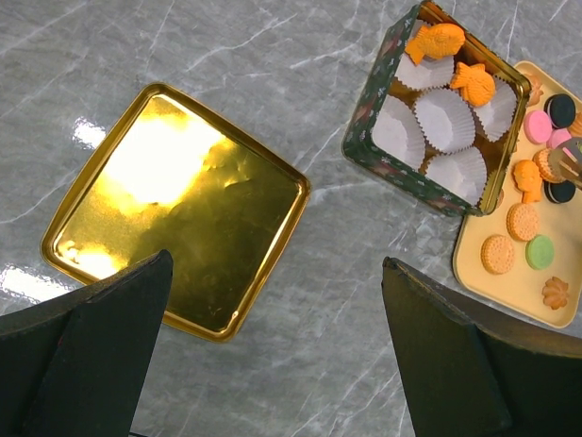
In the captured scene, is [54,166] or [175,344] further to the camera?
[175,344]

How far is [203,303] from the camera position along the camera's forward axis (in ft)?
1.087

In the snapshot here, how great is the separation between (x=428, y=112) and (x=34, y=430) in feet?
1.349

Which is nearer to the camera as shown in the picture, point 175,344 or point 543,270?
point 175,344

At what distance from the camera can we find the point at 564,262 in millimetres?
500

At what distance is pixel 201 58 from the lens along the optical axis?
13.34 inches

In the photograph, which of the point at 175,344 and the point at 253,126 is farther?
the point at 253,126

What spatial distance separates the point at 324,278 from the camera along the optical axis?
37.6cm

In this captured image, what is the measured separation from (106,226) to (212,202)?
0.298 feet

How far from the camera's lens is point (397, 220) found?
40.9 cm

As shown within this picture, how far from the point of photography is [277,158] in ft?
1.151

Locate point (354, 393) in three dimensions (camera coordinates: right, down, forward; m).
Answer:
(0.066, 0.183, 0.385)

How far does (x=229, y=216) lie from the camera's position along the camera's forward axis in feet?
1.122

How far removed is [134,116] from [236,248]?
0.145m

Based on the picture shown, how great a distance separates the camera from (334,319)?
37.9cm

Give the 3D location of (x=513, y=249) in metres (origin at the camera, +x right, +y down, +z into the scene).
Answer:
(0.276, 0.039, 0.454)

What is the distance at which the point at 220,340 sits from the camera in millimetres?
334

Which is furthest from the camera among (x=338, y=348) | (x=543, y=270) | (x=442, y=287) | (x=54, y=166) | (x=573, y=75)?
(x=573, y=75)

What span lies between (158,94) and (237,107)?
71 millimetres

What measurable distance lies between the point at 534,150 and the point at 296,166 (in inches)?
13.36

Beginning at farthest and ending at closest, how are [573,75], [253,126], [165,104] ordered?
[573,75] → [253,126] → [165,104]

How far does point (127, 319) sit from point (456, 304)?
0.306 feet

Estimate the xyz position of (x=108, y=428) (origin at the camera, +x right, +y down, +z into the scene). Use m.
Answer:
(-0.050, 0.057, 0.099)
